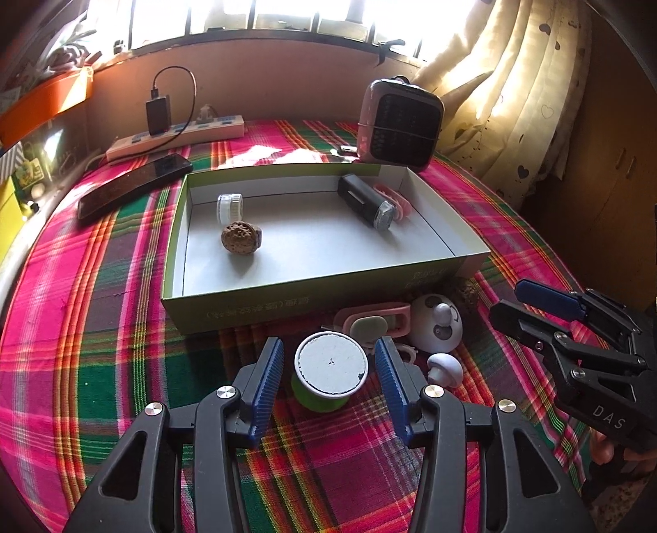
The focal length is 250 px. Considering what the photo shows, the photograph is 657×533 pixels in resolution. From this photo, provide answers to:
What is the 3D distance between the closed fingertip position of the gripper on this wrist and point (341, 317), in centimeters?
2.3

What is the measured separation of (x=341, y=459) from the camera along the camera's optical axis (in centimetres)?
10.6

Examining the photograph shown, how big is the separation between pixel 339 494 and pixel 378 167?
0.288 meters

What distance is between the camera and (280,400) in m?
0.123

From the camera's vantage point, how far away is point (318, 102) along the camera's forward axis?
1.581 ft

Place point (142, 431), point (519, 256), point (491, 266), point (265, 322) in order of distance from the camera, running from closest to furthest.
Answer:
point (142, 431)
point (265, 322)
point (491, 266)
point (519, 256)

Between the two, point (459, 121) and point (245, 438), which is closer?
point (245, 438)

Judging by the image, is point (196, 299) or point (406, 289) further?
point (406, 289)

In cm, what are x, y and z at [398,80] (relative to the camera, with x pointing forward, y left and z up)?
(28.4, -10.7, 30.0)

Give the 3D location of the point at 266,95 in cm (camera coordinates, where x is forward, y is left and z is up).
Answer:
(43.7, 13.6, 40.4)

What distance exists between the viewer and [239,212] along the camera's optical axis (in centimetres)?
19.0

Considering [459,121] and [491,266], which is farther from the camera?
[459,121]

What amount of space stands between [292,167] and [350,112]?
425mm

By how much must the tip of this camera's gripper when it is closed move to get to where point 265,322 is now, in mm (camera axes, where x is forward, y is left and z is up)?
(21, 39, 8)

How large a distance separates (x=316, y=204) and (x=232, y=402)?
8.12 inches

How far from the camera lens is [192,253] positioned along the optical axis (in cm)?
17.6

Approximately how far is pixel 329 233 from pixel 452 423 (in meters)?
0.180

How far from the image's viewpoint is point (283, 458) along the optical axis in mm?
102

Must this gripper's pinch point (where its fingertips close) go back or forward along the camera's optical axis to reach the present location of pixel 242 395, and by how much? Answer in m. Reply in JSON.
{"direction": "back", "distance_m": 0.054}

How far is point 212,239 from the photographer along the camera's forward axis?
0.189 metres

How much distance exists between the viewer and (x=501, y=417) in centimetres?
5.7

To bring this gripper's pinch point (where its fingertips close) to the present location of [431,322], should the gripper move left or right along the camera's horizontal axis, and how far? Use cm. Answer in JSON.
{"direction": "right", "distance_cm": 6.6}

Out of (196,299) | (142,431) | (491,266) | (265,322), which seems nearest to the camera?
(142,431)

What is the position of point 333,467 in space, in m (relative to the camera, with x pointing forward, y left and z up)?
(0.102, -0.003, -0.096)

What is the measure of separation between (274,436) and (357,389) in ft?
0.170

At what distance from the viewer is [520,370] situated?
0.500 feet

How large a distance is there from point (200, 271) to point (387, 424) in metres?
0.158
